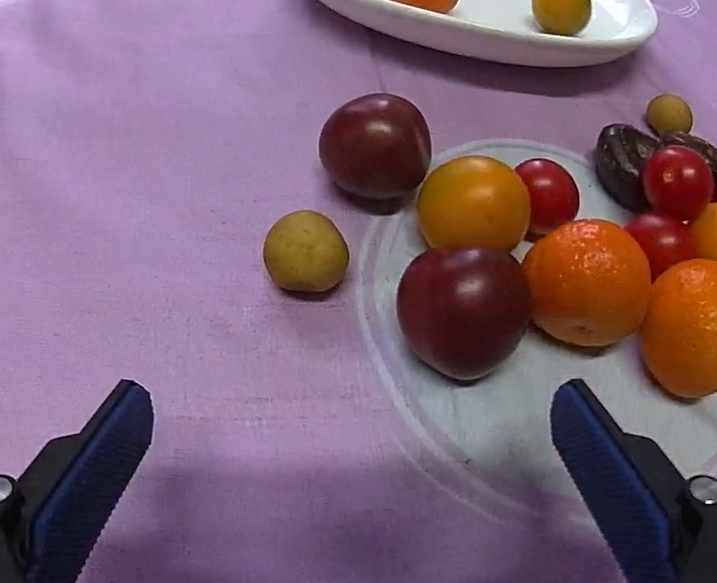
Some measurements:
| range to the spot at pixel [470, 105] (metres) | 0.22 |
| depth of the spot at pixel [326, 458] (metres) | 0.14 |
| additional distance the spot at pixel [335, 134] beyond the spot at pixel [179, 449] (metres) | 0.03 |
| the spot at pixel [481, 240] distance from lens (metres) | 0.15 |
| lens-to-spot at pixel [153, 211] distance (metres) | 0.18 |
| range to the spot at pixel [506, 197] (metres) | 0.15 |
